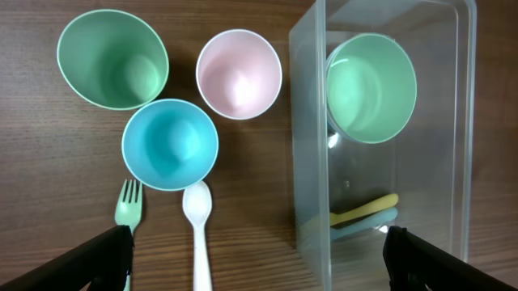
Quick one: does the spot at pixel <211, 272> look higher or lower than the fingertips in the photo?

lower

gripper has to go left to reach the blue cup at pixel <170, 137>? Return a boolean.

true

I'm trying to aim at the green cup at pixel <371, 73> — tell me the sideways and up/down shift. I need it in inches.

right 5.6 in, up 0.4 in

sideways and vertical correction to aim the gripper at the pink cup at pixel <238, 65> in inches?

left 0.9 in, up 0.9 in

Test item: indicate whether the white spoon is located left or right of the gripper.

left

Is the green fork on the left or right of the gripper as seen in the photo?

left

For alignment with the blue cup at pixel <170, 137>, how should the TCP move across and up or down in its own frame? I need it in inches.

left 3.9 in, down 1.8 in

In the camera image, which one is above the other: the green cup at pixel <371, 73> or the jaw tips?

the green cup at pixel <371, 73>

